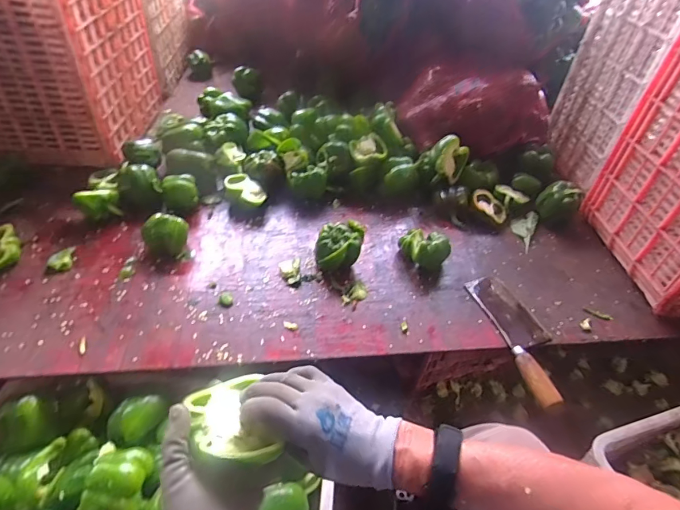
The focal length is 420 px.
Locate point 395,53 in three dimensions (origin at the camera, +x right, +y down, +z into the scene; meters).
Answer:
(0.164, -0.597, 1.238)

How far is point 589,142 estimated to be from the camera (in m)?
0.98

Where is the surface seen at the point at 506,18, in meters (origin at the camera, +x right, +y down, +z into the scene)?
(0.416, -0.591, 1.046)

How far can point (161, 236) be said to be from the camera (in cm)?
76.2

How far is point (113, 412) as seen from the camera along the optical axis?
0.62 m

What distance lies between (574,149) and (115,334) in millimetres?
1066

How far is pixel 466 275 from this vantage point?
0.83m

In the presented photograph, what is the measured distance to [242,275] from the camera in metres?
0.78

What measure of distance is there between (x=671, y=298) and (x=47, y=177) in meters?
1.28

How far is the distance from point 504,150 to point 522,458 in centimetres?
79.7

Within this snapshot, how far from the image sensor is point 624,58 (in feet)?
2.99

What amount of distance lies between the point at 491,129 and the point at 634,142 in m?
0.28

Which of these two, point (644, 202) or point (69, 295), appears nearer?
point (69, 295)

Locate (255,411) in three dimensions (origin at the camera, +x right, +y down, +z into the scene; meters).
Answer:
(-0.074, 0.137, 0.375)

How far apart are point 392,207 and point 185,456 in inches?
29.11

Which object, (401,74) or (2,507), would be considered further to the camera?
(401,74)

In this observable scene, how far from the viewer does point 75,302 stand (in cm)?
69.9

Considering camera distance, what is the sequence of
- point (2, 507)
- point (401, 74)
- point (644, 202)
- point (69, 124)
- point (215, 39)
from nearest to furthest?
point (2, 507) → point (644, 202) → point (69, 124) → point (401, 74) → point (215, 39)

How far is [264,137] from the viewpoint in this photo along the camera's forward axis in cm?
98.4

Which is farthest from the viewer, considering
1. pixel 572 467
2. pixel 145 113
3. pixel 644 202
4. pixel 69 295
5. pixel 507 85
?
pixel 145 113

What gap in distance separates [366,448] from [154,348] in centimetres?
40.9

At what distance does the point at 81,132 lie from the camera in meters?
0.90
